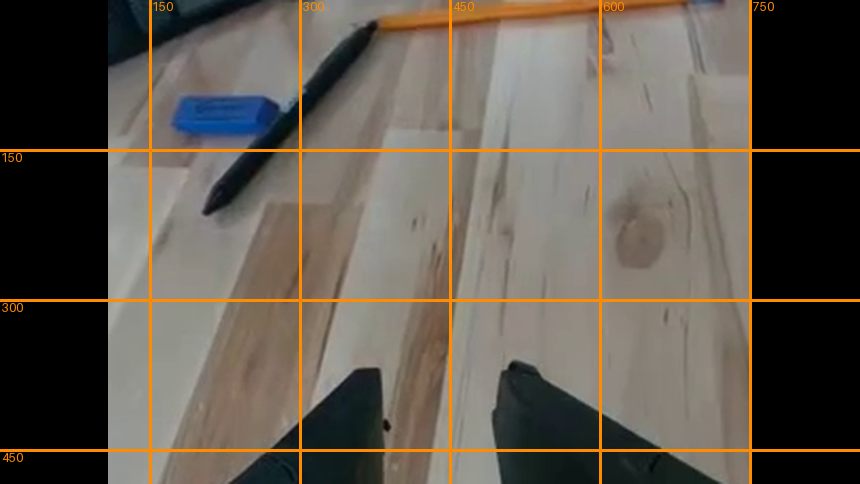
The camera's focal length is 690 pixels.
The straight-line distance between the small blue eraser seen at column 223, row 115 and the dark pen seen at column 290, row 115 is 3 centimeters.
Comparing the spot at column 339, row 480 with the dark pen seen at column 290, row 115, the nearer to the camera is the spot at column 339, row 480.
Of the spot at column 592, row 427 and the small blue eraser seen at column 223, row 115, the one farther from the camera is the small blue eraser seen at column 223, row 115.
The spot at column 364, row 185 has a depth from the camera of 29 centimeters.
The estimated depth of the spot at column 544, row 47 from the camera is 34 centimeters.
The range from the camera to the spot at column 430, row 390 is 23 centimeters.
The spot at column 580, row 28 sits 35 centimeters from the camera.
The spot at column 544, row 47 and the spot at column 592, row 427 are 29 centimeters apart.
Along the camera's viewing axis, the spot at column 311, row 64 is 35 centimeters out.
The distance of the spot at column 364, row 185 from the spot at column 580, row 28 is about 14 centimeters.
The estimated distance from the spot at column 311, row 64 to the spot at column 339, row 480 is 31 centimeters.
